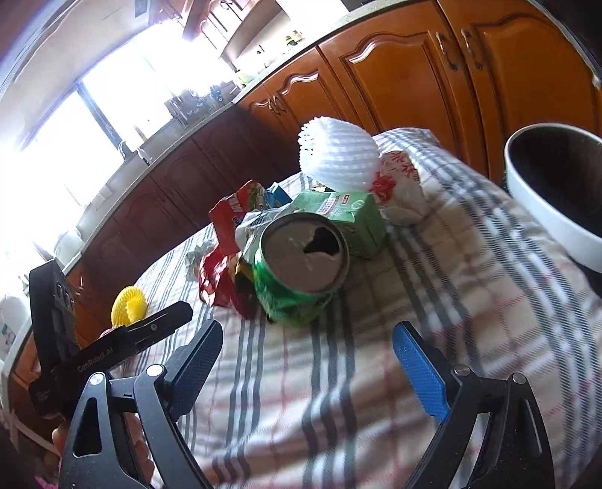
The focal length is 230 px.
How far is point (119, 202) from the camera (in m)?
1.075
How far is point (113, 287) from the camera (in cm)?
118.8
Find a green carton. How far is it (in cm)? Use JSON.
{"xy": [354, 213], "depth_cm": 16.6}
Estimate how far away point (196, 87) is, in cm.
132.8
